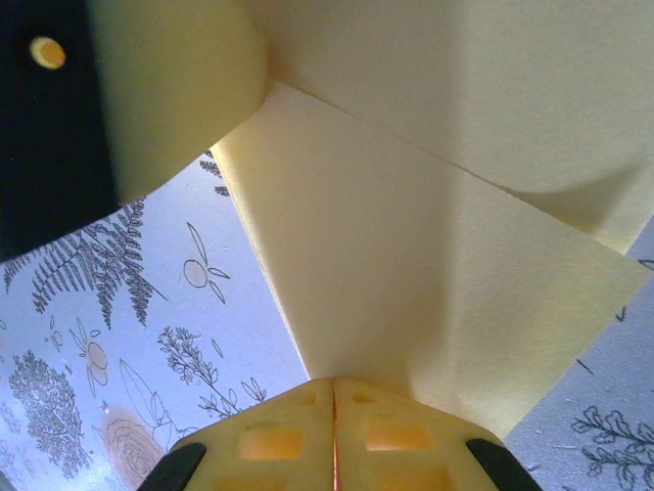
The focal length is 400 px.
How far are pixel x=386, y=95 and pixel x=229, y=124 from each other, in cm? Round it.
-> 3cm
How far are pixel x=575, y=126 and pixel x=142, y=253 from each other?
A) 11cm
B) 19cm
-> A
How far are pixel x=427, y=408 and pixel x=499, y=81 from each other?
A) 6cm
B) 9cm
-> A
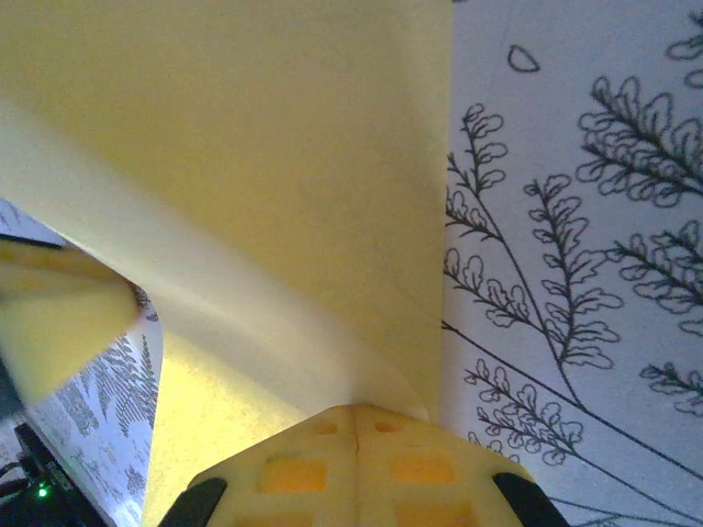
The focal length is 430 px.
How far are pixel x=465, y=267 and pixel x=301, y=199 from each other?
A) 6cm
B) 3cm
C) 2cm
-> B
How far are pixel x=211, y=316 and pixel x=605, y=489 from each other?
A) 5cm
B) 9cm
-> B
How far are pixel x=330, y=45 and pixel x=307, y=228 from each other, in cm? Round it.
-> 3cm
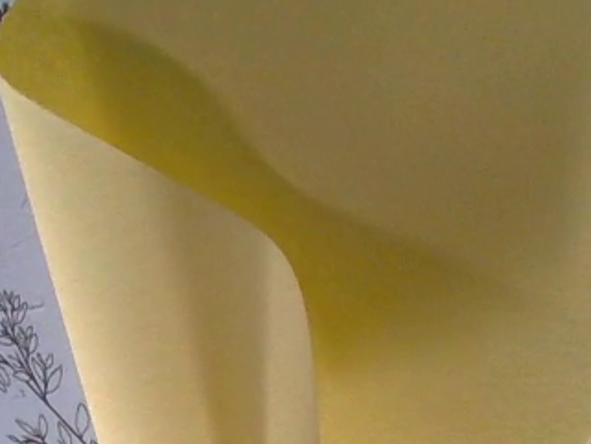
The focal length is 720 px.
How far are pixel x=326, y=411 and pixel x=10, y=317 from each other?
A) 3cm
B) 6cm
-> B
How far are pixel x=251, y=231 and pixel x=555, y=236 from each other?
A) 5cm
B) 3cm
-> B
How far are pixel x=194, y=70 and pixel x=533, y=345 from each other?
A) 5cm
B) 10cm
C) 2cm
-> A
